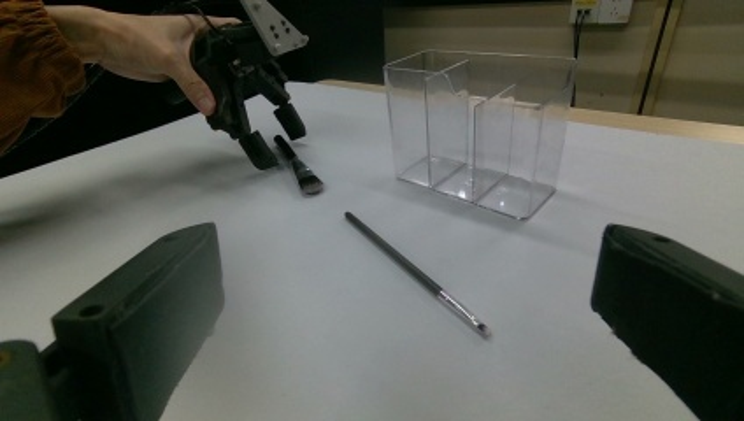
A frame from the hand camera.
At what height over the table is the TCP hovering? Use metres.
0.101m
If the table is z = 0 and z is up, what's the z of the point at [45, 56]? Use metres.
0.137m
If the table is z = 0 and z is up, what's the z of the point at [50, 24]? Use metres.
0.158m
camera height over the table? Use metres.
0.169m
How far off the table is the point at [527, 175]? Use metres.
0.038m
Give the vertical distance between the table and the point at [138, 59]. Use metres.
0.122m
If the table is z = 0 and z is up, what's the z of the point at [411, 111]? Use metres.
0.067m
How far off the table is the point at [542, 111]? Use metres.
0.082m
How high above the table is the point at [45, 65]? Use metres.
0.131m
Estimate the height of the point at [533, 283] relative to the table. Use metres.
0.000m
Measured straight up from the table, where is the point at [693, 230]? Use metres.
0.000m
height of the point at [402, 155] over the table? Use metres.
0.026m
